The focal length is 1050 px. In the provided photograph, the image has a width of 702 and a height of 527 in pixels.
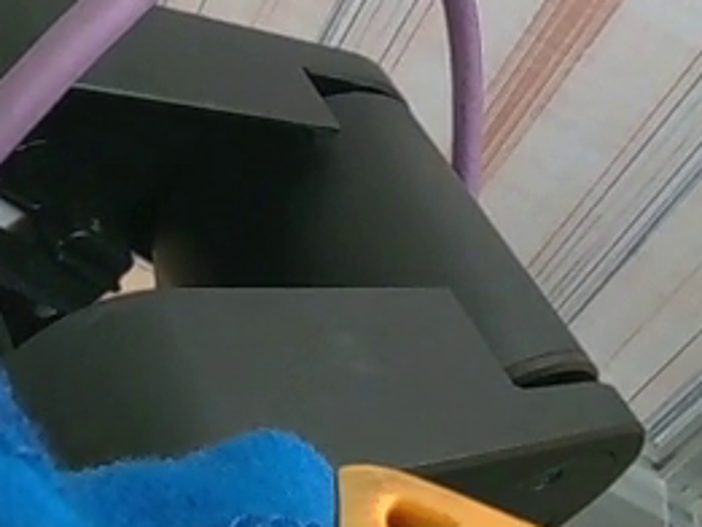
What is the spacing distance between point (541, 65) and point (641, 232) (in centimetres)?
13.2

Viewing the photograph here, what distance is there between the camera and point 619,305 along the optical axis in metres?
0.704

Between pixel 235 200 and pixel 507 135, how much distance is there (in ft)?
1.536

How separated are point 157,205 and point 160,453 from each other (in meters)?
0.087

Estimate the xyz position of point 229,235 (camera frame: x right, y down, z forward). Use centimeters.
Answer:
(-2.2, -0.5, 19.1)

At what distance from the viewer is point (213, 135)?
184 mm

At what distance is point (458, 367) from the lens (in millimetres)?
159

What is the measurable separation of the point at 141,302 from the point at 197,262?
0.066 m

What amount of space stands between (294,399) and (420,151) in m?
0.080

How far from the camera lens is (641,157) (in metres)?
0.631

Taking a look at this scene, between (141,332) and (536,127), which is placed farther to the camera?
(536,127)

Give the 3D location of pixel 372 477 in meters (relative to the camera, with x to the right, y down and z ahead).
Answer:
(0.002, 0.018, 0.092)

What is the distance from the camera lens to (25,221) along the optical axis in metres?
0.180

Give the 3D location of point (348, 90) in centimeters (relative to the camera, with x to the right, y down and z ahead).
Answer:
(-0.1, -3.5, 20.7)

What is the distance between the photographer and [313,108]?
0.628 feet

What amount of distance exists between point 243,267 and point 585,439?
2.54 inches

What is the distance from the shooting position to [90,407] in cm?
12.2

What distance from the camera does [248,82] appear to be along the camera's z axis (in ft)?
0.602

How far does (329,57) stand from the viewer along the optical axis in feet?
0.681
